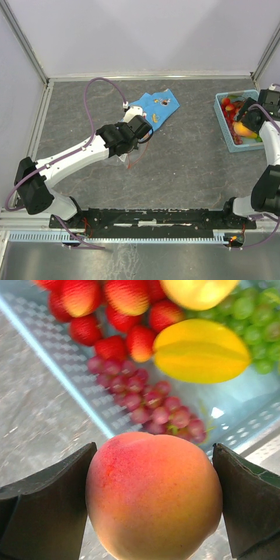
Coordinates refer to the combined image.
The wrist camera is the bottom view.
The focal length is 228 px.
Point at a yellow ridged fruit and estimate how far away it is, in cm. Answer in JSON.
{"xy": [202, 350], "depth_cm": 21.6}
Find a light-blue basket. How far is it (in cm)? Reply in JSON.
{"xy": [47, 350], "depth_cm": 21.4}
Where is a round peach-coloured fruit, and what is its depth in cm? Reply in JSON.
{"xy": [152, 513], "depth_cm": 9.1}
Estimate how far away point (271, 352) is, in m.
0.215
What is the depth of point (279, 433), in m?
0.187
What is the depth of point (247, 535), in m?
0.094
